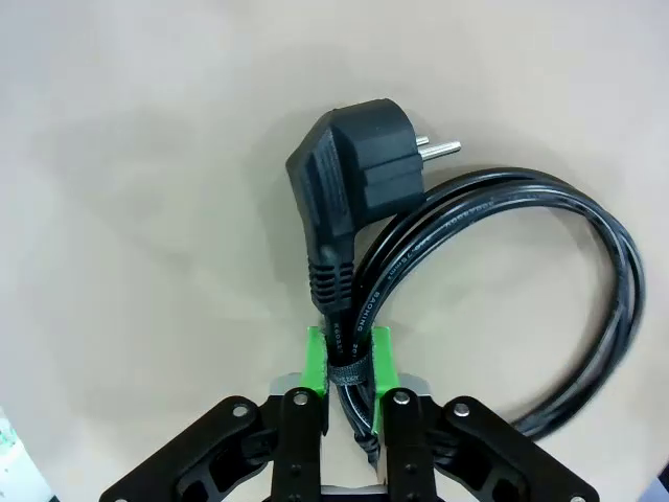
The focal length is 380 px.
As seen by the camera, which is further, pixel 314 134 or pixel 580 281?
pixel 580 281

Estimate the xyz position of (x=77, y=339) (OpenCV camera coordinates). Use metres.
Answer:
(-0.147, 0.044, 0.178)

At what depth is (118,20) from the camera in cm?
11.9

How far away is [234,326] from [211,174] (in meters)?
0.069

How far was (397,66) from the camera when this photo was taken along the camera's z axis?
12.5 cm

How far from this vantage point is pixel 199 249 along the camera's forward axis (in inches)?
6.06

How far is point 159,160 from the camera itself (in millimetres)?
141

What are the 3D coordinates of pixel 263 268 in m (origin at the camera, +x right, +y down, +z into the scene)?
(-0.030, 0.003, 0.156)

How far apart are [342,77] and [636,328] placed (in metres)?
0.188

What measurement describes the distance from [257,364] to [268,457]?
73 mm

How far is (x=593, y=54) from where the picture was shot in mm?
115

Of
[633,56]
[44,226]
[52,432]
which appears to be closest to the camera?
[633,56]

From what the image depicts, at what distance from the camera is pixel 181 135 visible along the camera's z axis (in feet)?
0.449

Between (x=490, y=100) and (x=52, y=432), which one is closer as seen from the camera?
(x=490, y=100)

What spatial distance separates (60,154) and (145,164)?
0.051m

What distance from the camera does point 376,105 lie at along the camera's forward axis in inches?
4.37

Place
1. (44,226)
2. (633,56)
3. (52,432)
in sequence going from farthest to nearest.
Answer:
1. (52,432)
2. (44,226)
3. (633,56)

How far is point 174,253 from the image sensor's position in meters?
0.155

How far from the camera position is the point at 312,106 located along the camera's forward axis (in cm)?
13.1

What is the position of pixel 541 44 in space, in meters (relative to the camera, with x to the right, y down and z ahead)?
(0.080, -0.085, 0.116)

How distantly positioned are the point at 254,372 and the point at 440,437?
103 millimetres

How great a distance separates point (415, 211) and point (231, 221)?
0.072 metres

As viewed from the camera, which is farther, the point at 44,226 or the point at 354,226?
the point at 44,226
